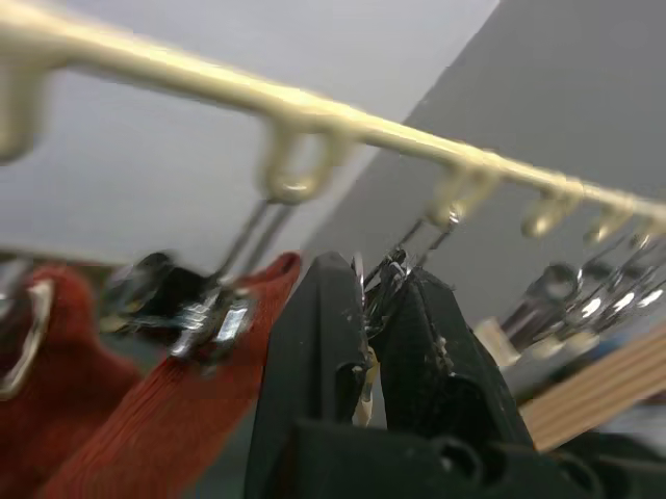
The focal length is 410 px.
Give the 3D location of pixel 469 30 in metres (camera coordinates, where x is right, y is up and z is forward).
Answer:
(0.234, 0.373, 0.697)

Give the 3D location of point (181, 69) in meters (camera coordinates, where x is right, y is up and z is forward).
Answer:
(-0.024, 0.029, 0.065)

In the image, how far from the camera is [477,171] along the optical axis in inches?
3.45

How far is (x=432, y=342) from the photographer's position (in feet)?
0.230

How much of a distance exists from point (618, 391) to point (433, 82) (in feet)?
1.925

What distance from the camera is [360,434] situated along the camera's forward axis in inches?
2.08

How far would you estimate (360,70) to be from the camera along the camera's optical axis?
0.681 meters

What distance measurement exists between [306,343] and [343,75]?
67.9 cm

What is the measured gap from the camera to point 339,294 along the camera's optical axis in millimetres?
76

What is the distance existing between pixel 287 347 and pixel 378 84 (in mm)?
717

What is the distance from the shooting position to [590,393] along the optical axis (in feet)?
1.208

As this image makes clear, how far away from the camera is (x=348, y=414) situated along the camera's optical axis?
2.49 inches

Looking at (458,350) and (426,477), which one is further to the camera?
(458,350)

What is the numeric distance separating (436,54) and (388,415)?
2.475 feet

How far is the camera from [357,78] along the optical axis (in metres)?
0.692

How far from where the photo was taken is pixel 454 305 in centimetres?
8.1

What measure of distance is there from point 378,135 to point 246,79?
0.087ft

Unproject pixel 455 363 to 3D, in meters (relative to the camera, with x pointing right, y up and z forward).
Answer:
(0.020, -0.019, 0.067)

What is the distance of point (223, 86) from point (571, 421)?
0.434m

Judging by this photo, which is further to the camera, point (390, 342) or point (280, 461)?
point (390, 342)
